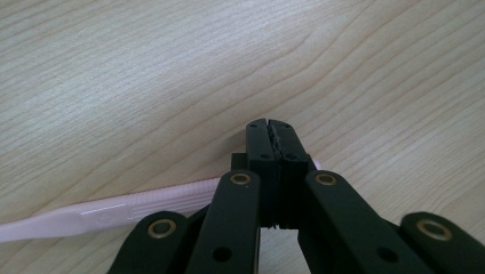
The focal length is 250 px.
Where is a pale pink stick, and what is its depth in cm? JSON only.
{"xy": [114, 208], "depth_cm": 10.3}
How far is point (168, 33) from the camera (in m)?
0.10
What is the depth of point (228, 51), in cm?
10.6
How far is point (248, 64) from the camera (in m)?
0.11
